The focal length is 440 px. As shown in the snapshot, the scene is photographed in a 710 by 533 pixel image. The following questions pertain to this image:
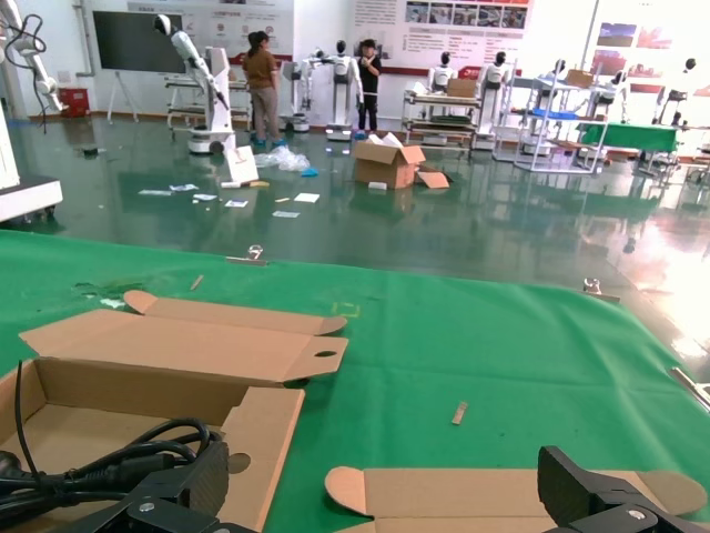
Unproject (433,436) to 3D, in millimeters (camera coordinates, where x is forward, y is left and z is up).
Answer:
(415, -72, -160)

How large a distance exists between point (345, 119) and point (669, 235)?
3719 millimetres

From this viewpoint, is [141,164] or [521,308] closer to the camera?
[521,308]

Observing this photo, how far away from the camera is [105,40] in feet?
17.86

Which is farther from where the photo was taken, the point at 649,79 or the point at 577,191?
the point at 649,79

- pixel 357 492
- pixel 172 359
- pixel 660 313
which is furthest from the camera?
pixel 660 313

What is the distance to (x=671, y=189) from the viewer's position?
438.3 centimetres

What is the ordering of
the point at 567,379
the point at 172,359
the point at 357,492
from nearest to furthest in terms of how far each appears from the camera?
the point at 357,492 → the point at 172,359 → the point at 567,379

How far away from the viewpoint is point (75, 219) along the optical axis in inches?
110.30

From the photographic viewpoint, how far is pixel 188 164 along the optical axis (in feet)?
13.46

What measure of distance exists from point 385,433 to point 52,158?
4.70m

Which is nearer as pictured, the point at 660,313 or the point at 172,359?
the point at 172,359

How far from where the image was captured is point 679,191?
4.36 metres

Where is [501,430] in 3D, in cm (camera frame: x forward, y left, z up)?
(43.0, -14.4, -16.0)

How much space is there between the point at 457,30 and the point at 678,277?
4055 millimetres

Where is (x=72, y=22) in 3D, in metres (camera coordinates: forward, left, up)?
(5.342, 3.540, 3.065)

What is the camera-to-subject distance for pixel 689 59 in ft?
14.91

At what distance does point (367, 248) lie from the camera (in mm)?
2673

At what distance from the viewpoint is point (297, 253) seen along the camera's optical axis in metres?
2.54

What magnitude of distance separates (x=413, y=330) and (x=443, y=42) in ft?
18.54

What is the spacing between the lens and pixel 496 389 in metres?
0.49

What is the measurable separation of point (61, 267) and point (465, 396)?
24.71 inches

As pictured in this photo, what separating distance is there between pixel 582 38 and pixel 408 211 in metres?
3.36
